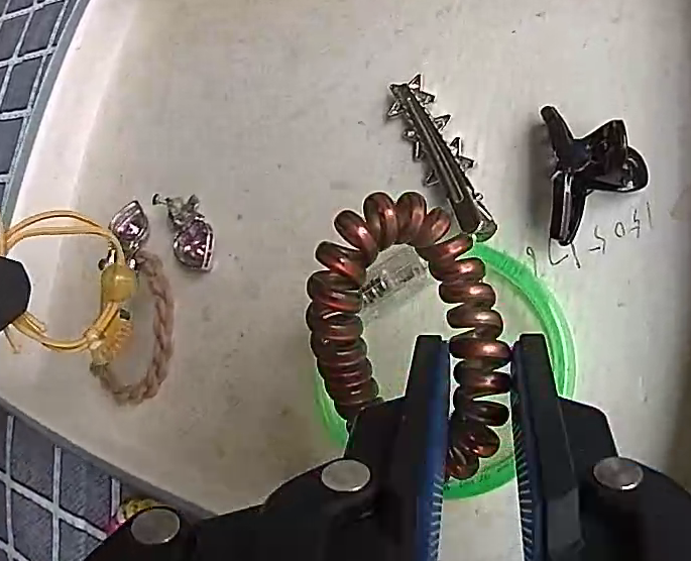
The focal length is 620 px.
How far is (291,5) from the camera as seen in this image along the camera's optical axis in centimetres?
24.1

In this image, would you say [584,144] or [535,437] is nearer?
[535,437]

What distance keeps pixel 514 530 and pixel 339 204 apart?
0.119 metres

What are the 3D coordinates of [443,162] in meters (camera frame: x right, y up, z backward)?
(0.030, 0.036, -0.188)

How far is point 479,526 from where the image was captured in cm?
17.3

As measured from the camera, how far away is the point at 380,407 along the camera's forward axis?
0.104 m

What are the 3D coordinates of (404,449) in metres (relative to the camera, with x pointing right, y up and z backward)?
(0.008, -0.026, -0.091)

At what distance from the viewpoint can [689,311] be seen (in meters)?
0.155

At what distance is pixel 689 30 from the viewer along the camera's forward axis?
166mm

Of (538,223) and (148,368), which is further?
(148,368)

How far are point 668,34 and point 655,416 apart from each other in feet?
0.399

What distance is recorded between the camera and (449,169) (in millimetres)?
186

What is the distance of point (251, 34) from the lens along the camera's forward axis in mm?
247

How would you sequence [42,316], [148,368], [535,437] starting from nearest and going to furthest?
[535,437]
[148,368]
[42,316]

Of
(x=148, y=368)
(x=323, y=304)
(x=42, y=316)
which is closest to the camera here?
(x=323, y=304)

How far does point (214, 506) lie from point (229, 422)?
33 millimetres

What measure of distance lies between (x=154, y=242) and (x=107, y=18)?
126 mm

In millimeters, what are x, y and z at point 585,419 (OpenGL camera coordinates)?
(36, -22, -89)

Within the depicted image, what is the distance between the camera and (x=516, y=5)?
0.195m

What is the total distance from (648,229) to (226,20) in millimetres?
197

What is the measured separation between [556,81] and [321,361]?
0.123 meters

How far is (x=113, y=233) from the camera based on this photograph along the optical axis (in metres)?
0.244

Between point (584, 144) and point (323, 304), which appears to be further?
point (584, 144)
